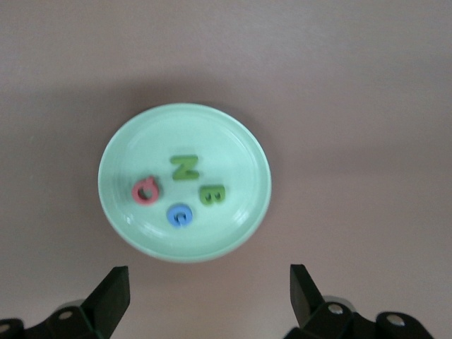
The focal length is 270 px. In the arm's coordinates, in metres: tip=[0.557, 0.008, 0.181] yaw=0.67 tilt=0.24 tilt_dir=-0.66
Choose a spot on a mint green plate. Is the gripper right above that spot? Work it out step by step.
Mint green plate: pixel (179, 131)
Going straight down, the gripper lands at: (208, 169)
Offset right in the picture ≈ -0.031 m
Offset up in the picture ≈ 0.048 m
Picture right, in the arm's axes = (cos(yaw), sin(yaw)) = (cos(0.67), sin(0.67)) = (0.784, 0.621)
Picture up, in the arm's axes = (-sin(yaw), cos(yaw)) = (-0.621, 0.784)
Move = offset right × picture right + offset up × picture up = -0.031 × (0.784, 0.621) + 0.048 × (-0.621, 0.784) = (-0.054, 0.018) m
New position = tip + move = (0.557, 0.008) + (-0.054, 0.018) = (0.503, 0.026) m
Distance to move = √((-0.054)² + 0.018²) = 0.057 m
Lined up (within 0.02 m)? 0.057 ≥ 0.02, so no
